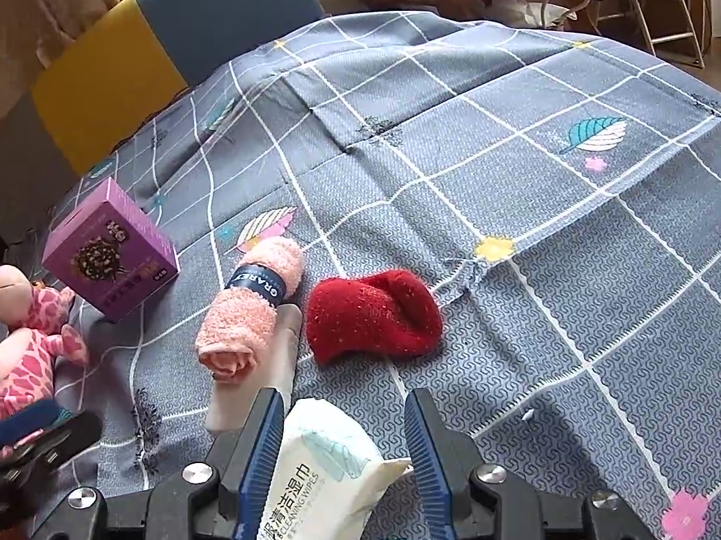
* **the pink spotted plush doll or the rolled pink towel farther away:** pink spotted plush doll
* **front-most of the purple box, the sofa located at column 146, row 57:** purple box
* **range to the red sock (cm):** 23.5
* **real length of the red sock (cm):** 8.3
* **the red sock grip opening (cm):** 5.2
